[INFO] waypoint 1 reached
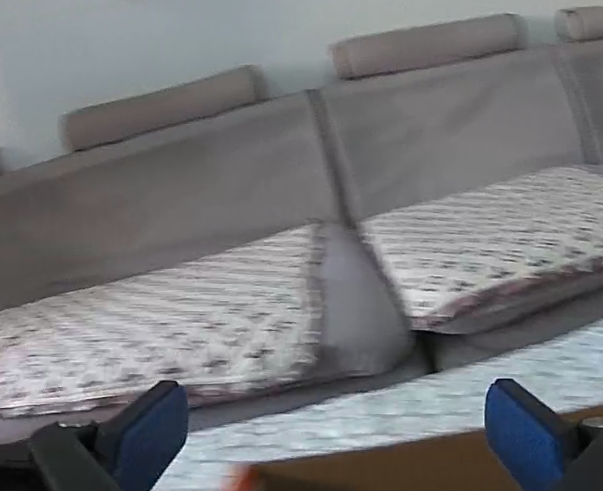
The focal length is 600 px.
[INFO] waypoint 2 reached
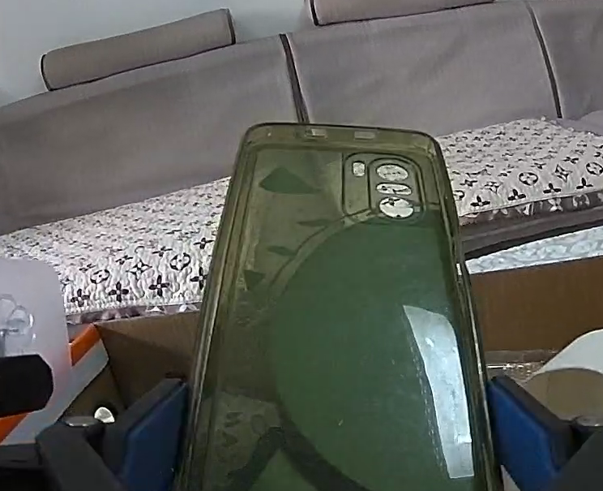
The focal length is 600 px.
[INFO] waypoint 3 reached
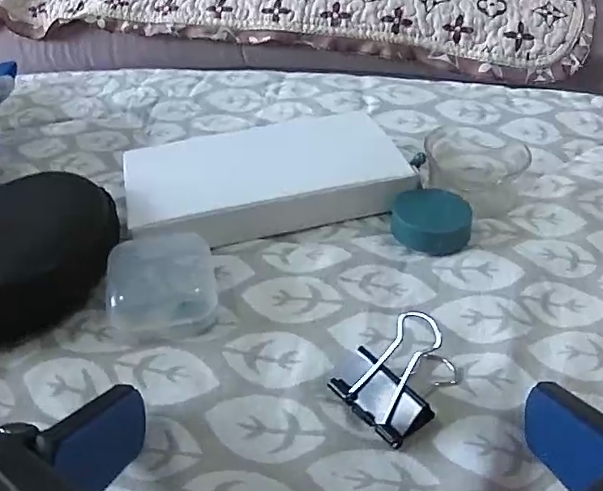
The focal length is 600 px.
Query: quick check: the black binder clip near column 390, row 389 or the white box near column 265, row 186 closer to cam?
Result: black binder clip
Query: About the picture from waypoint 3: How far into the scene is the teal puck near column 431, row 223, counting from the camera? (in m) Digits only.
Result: 0.15
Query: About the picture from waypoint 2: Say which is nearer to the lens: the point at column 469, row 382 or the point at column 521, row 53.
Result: point at column 469, row 382
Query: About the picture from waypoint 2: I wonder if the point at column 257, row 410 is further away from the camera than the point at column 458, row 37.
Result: no
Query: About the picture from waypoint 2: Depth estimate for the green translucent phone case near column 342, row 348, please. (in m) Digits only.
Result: 0.12
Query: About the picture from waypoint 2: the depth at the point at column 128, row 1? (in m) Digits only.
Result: 1.26
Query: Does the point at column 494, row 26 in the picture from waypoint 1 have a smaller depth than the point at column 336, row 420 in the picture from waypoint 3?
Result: no
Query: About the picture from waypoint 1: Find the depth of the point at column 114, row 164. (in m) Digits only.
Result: 1.24
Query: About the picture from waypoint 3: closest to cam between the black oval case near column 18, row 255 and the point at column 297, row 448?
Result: point at column 297, row 448
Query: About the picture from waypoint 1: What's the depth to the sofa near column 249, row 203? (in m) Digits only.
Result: 1.25
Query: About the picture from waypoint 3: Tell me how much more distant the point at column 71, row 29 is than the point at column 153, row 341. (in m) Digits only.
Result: 0.43
